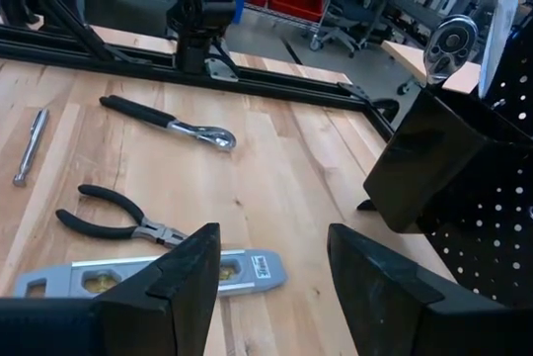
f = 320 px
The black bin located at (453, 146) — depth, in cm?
27.4 cm
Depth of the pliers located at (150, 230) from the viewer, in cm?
31.2 cm
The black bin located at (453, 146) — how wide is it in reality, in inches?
4.0 in
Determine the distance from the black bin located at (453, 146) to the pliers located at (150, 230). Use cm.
28.7 cm
